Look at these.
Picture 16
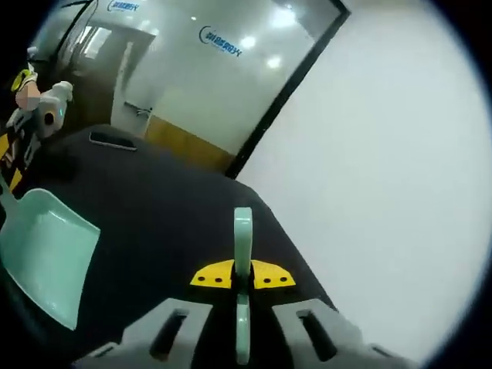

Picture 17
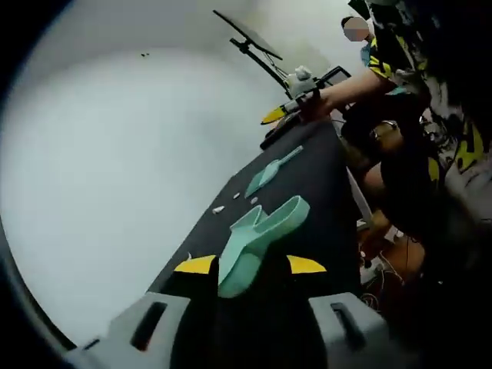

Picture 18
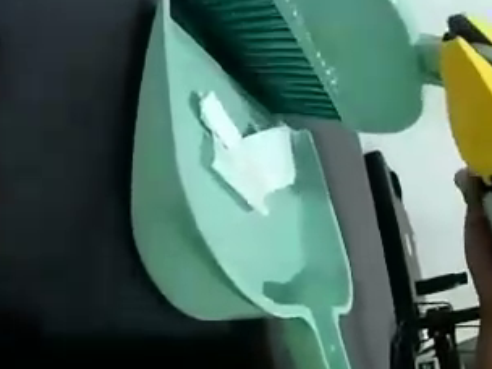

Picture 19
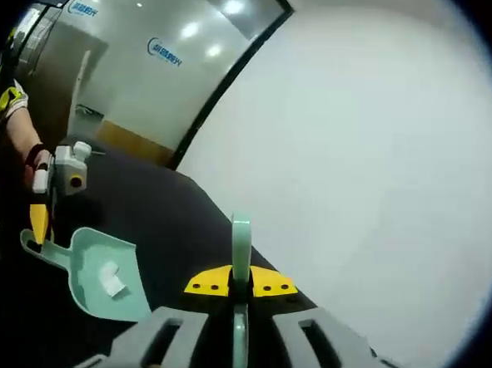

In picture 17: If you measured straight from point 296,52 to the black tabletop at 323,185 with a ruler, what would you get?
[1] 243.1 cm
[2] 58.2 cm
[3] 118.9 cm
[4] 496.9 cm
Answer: 1
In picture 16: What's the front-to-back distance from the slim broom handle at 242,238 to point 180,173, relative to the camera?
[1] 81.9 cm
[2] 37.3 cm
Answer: 2
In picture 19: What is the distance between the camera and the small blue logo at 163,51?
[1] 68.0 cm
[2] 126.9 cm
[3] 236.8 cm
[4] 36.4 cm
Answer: 1
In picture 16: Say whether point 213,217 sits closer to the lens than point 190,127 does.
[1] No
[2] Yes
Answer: 2
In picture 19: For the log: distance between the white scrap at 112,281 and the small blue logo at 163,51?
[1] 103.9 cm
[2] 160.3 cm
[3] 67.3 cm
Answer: 1
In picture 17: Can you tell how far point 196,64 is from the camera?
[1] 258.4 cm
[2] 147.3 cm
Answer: 2
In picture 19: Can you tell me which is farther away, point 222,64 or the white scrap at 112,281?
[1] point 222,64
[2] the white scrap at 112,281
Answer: 1
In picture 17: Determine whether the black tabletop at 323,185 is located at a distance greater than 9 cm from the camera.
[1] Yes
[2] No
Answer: 1
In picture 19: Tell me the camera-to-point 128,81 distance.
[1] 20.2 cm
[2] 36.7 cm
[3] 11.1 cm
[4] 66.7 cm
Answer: 4
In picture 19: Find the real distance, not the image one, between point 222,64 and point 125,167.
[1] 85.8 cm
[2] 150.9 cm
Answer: 1
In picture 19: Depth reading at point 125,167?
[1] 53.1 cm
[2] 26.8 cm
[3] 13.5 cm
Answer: 1
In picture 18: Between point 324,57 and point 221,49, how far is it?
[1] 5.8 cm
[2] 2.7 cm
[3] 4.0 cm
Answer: 1
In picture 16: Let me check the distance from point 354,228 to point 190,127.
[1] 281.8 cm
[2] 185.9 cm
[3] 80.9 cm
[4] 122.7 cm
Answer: 3
